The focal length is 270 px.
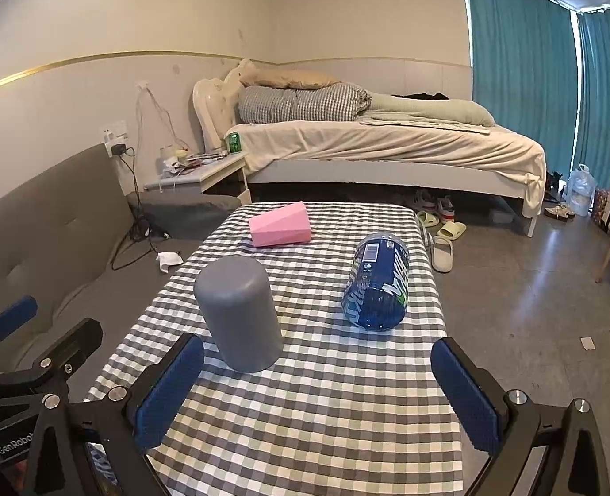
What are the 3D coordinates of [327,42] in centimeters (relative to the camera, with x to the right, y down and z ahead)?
(20.5, -217.0, 227.8)

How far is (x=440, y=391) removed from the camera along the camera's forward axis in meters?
0.206

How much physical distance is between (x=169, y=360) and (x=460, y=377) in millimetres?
100

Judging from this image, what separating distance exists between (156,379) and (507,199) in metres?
2.192

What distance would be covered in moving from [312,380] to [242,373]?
0.072m

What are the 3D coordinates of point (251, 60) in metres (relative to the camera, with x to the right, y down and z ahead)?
(-0.502, -1.696, 2.022)

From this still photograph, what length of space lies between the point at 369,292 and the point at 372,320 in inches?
1.52

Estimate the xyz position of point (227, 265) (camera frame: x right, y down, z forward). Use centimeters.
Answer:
(-7.0, 1.5, 23.9)

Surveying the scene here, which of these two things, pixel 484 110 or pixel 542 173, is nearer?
pixel 542 173

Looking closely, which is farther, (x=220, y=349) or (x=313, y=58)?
(x=313, y=58)

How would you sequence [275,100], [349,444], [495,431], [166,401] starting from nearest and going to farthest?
[495,431]
[166,401]
[349,444]
[275,100]

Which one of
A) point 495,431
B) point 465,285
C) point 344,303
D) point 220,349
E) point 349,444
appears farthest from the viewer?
point 465,285

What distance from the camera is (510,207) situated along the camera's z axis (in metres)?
1.518

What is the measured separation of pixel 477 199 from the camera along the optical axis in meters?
1.651

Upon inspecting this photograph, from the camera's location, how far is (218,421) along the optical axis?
0.666 ft

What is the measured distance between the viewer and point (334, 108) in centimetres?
147.4

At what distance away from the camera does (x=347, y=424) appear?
195 mm

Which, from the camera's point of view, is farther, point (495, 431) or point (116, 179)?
point (116, 179)

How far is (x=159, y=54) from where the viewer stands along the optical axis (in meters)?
1.081

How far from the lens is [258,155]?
155.5cm

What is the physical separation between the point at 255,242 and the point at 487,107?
304.0 centimetres

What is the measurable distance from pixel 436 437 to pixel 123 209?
1201mm

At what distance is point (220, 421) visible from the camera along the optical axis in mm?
203
